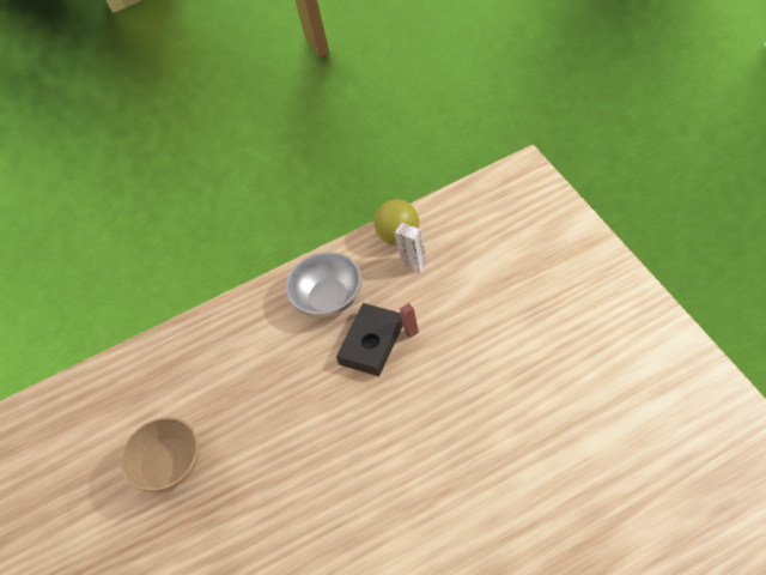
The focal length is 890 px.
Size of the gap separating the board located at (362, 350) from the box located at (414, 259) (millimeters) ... 72
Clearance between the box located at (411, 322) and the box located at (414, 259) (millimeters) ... 79
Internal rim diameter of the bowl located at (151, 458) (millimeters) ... 81
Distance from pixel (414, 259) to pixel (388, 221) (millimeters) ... 57
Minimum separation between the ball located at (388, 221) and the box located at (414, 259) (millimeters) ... 5
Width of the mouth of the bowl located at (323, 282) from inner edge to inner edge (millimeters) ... 85
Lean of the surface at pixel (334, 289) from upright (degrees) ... 90
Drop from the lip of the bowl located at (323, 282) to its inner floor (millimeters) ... 27
